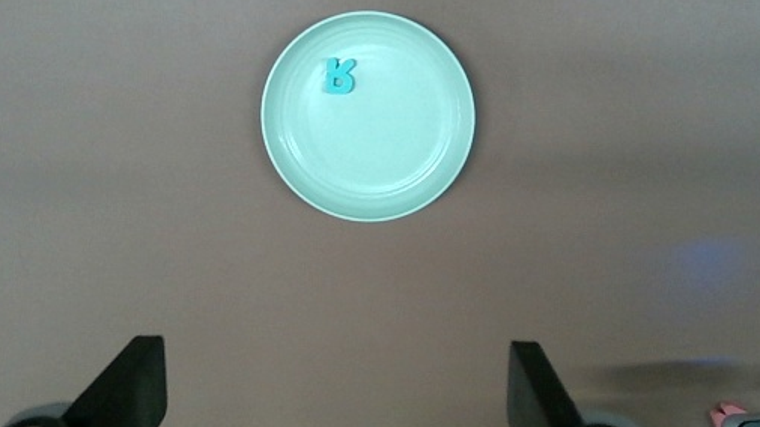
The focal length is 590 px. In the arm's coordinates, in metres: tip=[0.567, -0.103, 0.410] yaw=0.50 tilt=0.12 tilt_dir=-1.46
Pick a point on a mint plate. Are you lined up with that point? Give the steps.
Mint plate: at (401, 157)
Going straight down, the gripper lands at: (383, 130)
Gap right in the image ≈ 0.017 m
Gap up in the image ≈ -0.027 m
Image right, in the arm's axes = (cos(yaw), sin(yaw)) = (cos(0.50), sin(0.50)) = (0.878, 0.479)
Image up, in the arm's axes = (-sin(yaw), cos(yaw)) = (-0.479, 0.878)
Move = gap right · image right + gap up · image up = 0.017 · (0.878, 0.479) + (-0.027) · (-0.479, 0.878) = (0.028, -0.016) m
New position = tip + move = (0.567, -0.103) + (0.028, -0.016) = (0.595, -0.119) m
Length of the move = √(0.028² + (-0.016)²) = 0.032 m
Lined up (within 0.02 m)? 0.032 ≥ 0.02, so no
